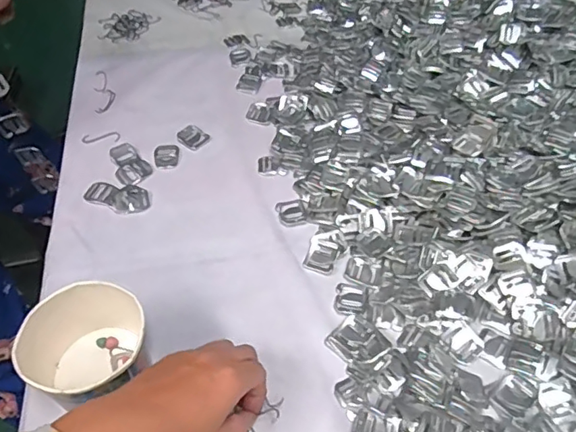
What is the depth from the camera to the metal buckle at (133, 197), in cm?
56.8
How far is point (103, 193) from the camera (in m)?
0.57
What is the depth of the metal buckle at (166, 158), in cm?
61.9
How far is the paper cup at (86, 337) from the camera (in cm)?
41.4
